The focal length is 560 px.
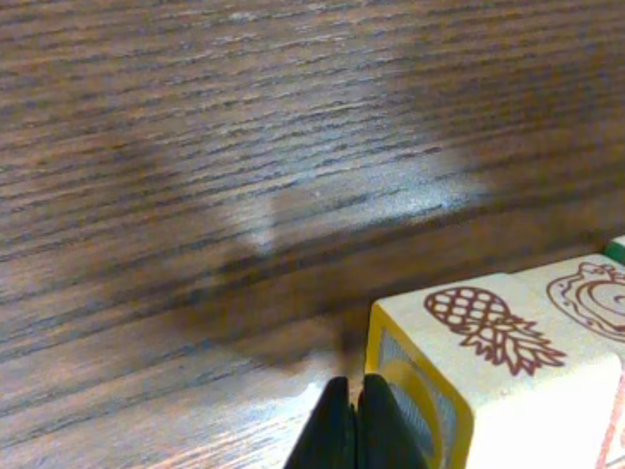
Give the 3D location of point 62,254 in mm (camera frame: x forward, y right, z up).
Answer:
(76, -32, -2)

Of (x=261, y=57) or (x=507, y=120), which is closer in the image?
(x=261, y=57)

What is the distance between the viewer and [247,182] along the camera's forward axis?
81mm

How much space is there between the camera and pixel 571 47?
9.4cm

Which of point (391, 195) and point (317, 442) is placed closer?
point (317, 442)

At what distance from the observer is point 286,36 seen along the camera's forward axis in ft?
0.246

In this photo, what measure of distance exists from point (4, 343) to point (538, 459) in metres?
0.079

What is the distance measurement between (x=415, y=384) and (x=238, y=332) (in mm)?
29

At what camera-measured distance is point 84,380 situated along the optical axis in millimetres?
84

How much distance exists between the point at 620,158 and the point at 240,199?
8.2 cm

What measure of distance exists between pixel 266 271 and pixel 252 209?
1.1 cm

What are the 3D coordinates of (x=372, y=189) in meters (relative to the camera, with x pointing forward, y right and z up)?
(0.090, 0.010, 0.007)

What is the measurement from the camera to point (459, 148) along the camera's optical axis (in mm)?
94

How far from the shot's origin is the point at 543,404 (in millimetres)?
79

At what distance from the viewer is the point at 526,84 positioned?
94 millimetres

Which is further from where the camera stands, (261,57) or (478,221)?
(478,221)

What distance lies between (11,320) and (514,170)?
0.084 meters

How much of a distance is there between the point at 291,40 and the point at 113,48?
0.89 inches

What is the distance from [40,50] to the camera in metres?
0.065

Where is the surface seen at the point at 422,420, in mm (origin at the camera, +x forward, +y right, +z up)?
(85, 17, -28)

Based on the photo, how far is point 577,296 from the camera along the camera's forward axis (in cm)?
10.0
